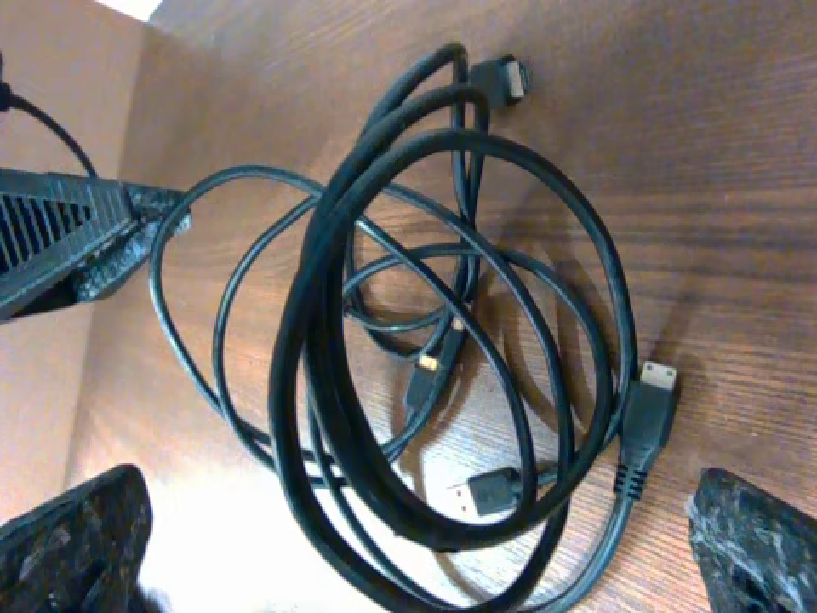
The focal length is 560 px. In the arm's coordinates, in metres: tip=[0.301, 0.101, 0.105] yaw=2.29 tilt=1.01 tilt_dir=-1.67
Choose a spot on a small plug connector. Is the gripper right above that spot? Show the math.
Small plug connector: at (654, 392)
Going straight down, the gripper lands at: (699, 478)
Offset right in the picture ≈ -0.007 m
Offset up in the picture ≈ 0.026 m
Picture right, in the arm's axes = (cos(yaw), sin(yaw)) = (cos(2.29), sin(2.29)) = (-0.659, 0.752)
Picture up, in the arm's axes = (-sin(yaw), cos(yaw)) = (-0.752, -0.659)
Move = offset right · picture right + offset up · picture up = -0.007 · (-0.659, 0.752) + 0.026 · (-0.752, -0.659) = (-0.015, -0.022) m
Goal = tip + move = (0.301, 0.101) + (-0.015, -0.022) = (0.286, 0.079) m
Length of the move = √((-0.015)² + (-0.022)²) = 0.027 m
Lined up (within 0.02 m)? 0.027 ≥ 0.02, so no
